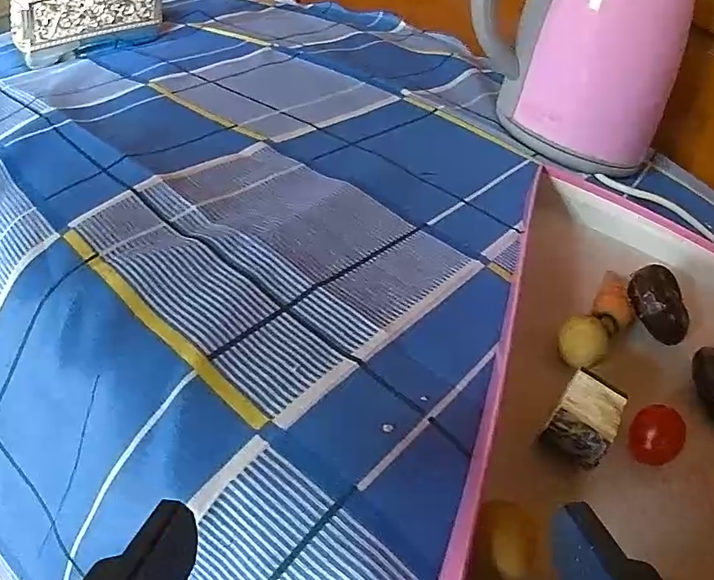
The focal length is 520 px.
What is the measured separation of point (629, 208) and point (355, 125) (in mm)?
205

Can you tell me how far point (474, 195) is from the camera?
32.6 cm

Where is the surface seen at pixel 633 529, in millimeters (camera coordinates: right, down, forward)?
(106, 88, 160)

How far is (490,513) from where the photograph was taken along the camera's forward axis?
13.8 cm

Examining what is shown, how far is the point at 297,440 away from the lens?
17.3 cm

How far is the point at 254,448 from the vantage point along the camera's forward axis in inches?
6.72

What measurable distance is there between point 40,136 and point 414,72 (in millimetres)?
355

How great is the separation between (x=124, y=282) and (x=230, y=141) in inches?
6.03

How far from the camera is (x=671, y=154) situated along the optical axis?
0.483 meters

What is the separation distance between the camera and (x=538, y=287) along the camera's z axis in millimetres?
258

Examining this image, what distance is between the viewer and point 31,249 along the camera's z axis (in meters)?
0.235

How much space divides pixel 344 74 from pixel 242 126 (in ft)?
0.497

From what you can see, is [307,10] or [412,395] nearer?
[412,395]

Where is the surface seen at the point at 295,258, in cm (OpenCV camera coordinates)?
(-2.9, -1.5, 24.5)

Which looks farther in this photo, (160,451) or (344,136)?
(344,136)

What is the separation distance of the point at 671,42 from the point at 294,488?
406 millimetres

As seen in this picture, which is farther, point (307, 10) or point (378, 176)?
point (307, 10)

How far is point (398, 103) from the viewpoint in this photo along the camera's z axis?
0.423 m

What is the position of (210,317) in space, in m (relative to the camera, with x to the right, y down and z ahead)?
(-0.061, 0.010, 0.208)

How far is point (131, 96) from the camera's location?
1.270 ft

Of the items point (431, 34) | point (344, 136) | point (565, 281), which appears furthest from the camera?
point (431, 34)

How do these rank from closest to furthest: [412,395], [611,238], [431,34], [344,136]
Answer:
[412,395] < [611,238] < [344,136] < [431,34]

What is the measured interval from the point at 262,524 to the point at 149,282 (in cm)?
12.1
